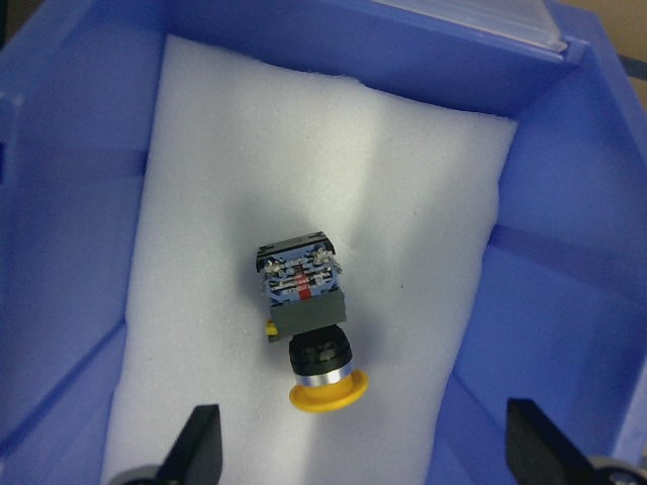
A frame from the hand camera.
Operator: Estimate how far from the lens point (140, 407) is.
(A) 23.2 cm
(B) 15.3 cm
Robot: (A) 23.2 cm
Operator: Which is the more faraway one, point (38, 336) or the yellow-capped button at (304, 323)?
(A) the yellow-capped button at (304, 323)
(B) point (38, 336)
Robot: (A) the yellow-capped button at (304, 323)
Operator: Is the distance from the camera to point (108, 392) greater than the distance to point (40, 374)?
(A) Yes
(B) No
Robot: (A) Yes
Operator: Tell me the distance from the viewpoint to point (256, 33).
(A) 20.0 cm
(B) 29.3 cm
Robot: (A) 20.0 cm
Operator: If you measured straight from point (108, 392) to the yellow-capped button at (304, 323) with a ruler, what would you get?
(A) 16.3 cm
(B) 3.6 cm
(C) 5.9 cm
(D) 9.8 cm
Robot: (D) 9.8 cm
